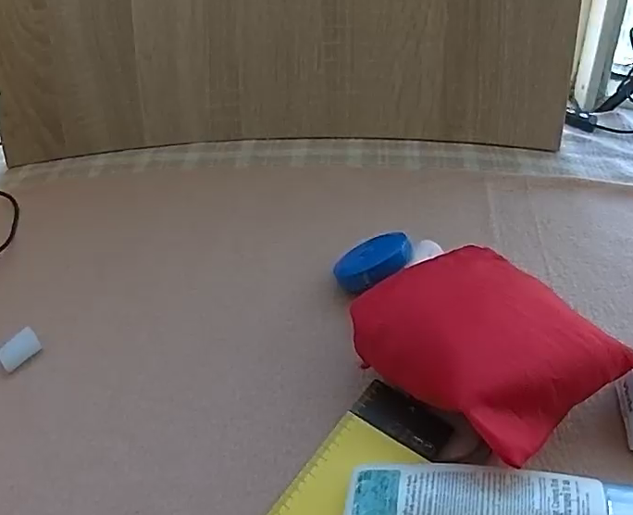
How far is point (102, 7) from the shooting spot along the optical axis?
0.469 metres

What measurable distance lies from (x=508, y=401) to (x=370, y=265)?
0.130m

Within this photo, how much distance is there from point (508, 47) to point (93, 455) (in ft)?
1.422

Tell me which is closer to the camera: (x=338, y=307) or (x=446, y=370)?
(x=446, y=370)

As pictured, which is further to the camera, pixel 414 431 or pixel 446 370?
pixel 414 431

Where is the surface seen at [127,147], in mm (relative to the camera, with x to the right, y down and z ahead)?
(-186, -114, 537)

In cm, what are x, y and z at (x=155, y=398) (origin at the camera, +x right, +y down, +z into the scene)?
(-9.2, 7.5, 30.7)

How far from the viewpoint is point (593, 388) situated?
0.240 meters

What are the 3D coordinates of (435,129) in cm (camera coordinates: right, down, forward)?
(10.2, -11.7, 49.6)

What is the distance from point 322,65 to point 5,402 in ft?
1.176

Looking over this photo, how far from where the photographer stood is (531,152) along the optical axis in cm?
48.8

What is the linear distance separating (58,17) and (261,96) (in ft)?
0.722

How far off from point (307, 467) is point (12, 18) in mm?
508

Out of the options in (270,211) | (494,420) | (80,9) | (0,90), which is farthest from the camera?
(0,90)

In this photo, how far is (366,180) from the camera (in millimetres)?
455

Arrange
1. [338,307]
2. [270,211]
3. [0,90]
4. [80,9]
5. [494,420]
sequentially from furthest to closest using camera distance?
1. [0,90]
2. [80,9]
3. [270,211]
4. [338,307]
5. [494,420]

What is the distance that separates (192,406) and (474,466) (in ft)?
0.510

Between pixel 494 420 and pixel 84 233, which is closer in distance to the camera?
pixel 494 420

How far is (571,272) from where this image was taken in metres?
0.360

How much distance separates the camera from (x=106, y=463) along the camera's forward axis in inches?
10.90

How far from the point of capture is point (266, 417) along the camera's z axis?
0.291m

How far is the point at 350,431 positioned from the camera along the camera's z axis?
0.274 metres

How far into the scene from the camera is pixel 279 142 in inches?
20.30
